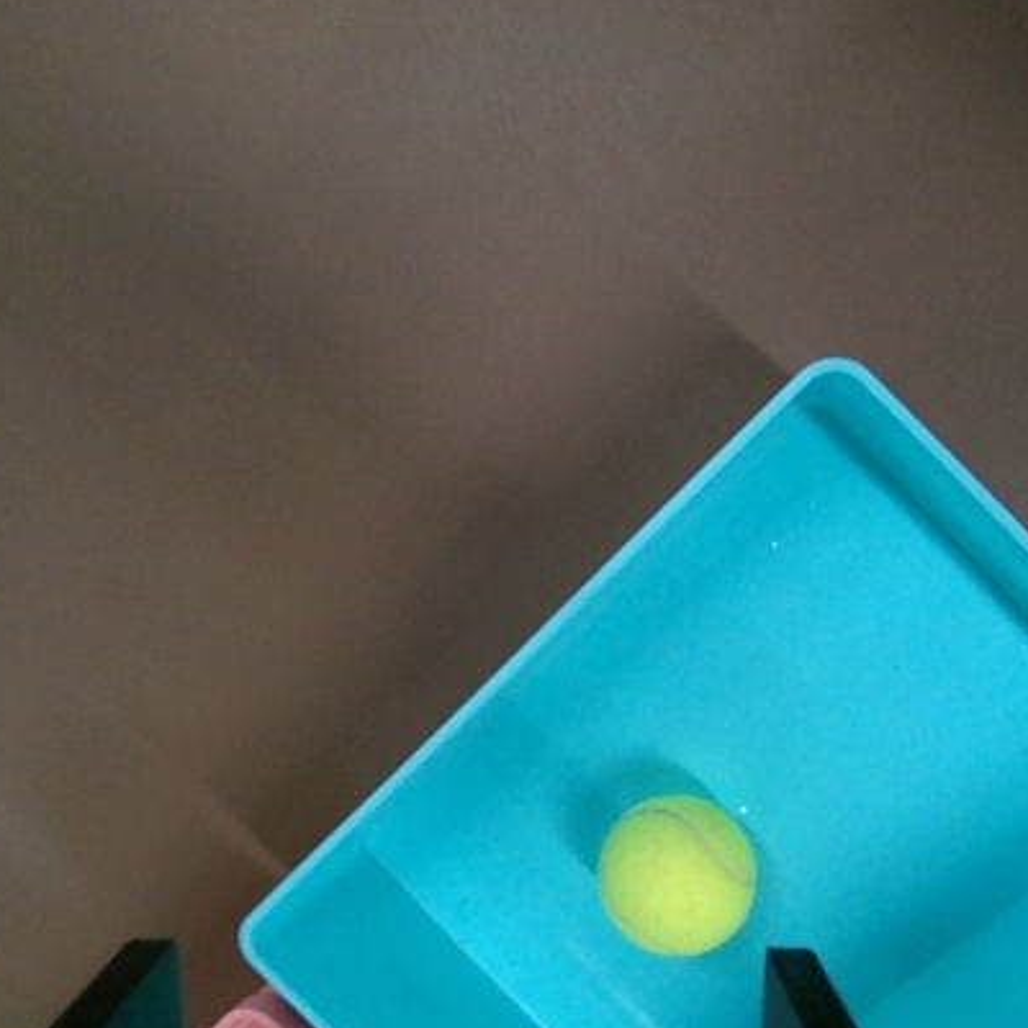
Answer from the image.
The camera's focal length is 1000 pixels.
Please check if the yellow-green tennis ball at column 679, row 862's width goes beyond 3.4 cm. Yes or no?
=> yes
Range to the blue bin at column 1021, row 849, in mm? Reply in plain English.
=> Along the camera's viewing axis, the blue bin at column 1021, row 849 is 426 mm out.
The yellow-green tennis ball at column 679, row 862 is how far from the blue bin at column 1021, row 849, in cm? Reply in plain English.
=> The direct distance between the blue bin at column 1021, row 849 and the yellow-green tennis ball at column 679, row 862 works out to 15.5 cm.
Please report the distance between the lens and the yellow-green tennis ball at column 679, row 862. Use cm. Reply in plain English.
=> The depth of the yellow-green tennis ball at column 679, row 862 is 39.6 cm.
